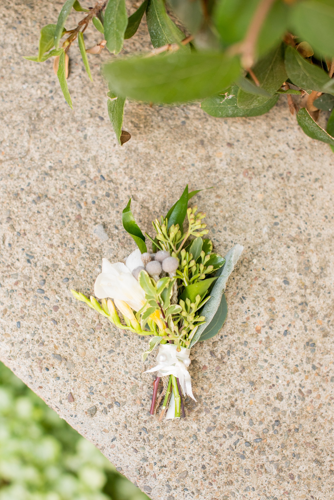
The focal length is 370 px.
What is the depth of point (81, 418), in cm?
23.7
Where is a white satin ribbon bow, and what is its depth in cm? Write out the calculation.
Location: (174, 366)
Edge pixels: (160, 344), (195, 400)
Size in pixels = √((195 − 160)² + (400 − 344)²) = 66 px
Actual size ≈ 3.9 cm
Distance = focal length × actual size / size in pixels = 370 × 3.9 / 66 = 21.9 cm
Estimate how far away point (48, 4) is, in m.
0.260
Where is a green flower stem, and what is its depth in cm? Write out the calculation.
Location: (166, 398)
Edge pixels: (161, 419), (171, 375)
Size in pixels = √((171 − 161)² + (419 − 375)²) = 45 px
Actual size ≈ 2.8 cm
Distance = focal length × actual size / size in pixels = 370 × 2.8 / 45 = 23.0 cm
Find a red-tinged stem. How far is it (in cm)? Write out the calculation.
Location: (181, 398)
Edge pixels: (176, 378), (184, 418)
Size in pixels = √((184 − 176)² + (418 − 378)²) = 41 px
Actual size ≈ 2.6 cm
Distance = focal length × actual size / size in pixels = 370 × 2.6 / 41 = 23.5 cm
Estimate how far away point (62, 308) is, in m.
0.241
